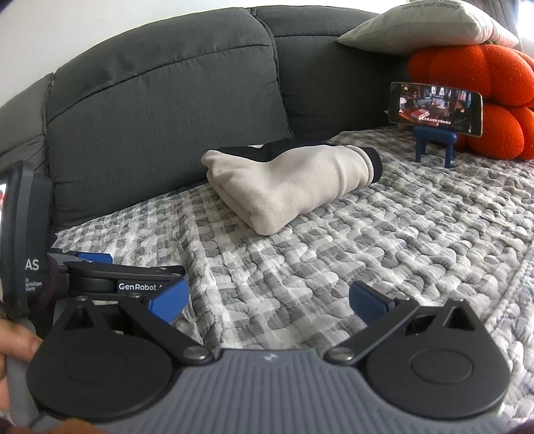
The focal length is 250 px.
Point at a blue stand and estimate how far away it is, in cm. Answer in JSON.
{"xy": [435, 135], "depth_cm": 29.2}
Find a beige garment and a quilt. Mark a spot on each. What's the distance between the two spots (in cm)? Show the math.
Beige garment: pixel (286, 186), depth ≈ 23.8 cm
Quilt: pixel (367, 250), depth ≈ 19.9 cm
Gap across the image ≈ 8.9 cm
Depth gap = 23.8 - 19.9 = 3.9 cm
Total distance = sqrt(gap across the image^2 + depth gap^2) = sqrt(8.9^2 + 3.9^2) = 9.7 cm
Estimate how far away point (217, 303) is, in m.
0.167
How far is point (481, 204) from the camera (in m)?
0.202
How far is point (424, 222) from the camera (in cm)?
21.1
